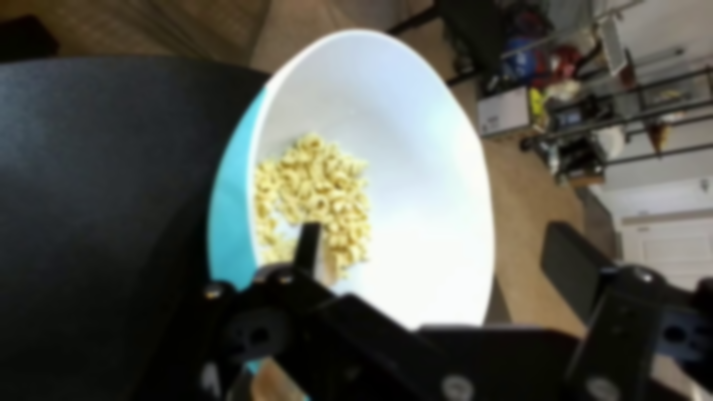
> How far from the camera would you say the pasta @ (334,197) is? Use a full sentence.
From where the picture was taken, the pasta @ (334,197) is about 43 cm away.
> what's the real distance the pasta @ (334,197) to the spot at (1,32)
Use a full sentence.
The segment joining the pasta @ (334,197) and the spot at (1,32) has a length of 84 cm.
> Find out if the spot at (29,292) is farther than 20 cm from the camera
yes
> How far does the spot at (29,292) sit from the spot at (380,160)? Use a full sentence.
The 3D distance between the spot at (380,160) and the spot at (29,292) comes to 32 cm.
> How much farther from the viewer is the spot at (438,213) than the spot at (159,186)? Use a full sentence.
The front-to-back separation from the spot at (159,186) back to the spot at (438,213) is 10 cm.
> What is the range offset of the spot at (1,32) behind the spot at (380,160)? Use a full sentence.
Subtracting the depth of the spot at (380,160) from that of the spot at (1,32) gives 36 cm.
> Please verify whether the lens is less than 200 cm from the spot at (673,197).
no
